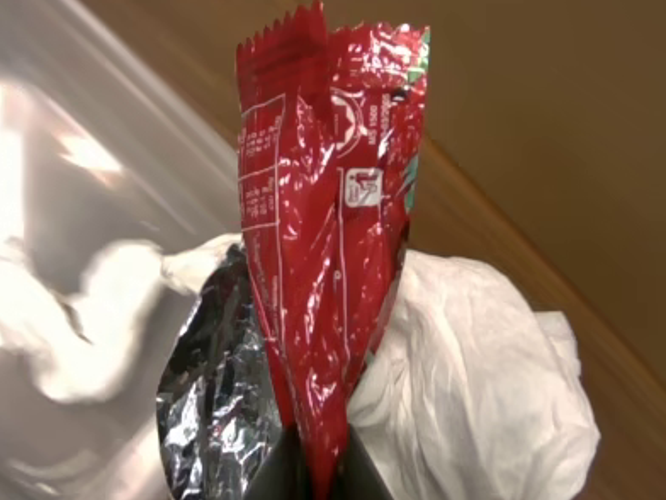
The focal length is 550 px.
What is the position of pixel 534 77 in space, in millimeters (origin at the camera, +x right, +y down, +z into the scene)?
(113, -97, 312)

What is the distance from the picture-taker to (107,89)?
335 mm

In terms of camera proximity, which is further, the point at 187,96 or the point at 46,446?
the point at 187,96

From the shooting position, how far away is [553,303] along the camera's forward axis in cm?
41.7

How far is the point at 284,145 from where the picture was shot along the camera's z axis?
0.088 meters

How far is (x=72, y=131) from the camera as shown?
0.322 m

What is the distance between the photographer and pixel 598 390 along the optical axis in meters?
0.412

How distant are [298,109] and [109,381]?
0.244 meters

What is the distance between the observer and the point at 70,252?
1.003 feet

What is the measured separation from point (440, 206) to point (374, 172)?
0.323m

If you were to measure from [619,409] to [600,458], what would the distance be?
0.136ft

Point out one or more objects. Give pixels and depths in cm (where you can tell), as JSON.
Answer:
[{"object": "crumpled white tissue", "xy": [485, 400]}, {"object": "red-and-white wrapper", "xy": [332, 204], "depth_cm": 8.7}]

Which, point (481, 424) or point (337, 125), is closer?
point (337, 125)

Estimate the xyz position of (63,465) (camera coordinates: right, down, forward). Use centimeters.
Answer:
(-14.0, 11.1, 28.0)

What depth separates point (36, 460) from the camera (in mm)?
277

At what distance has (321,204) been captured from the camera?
0.284ft

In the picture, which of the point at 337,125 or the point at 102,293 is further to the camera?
the point at 102,293

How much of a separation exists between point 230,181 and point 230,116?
4.5 centimetres
